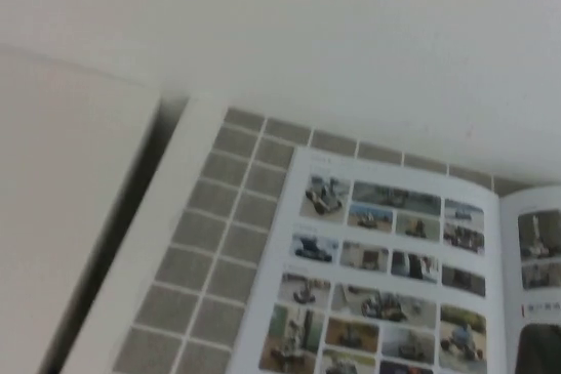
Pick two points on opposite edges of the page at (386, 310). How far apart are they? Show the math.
Actual size ≈ 22.2 cm
Edges: (256, 277), (504, 341)
Size in the image = √((504 − 256)² + (341 − 277)²) = 256 px
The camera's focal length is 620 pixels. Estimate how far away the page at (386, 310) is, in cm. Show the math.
Depth = focal length × actual size ÷ size in the image = 620 × 22.2 ÷ 256 = 53.8 cm
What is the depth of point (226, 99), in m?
0.652
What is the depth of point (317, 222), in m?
0.595
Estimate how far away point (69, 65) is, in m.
0.669
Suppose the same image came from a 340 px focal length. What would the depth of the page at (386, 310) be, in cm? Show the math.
Depth = focal length × actual size ÷ size in the image = 340 × 22.2 ÷ 256 = 29.5 cm
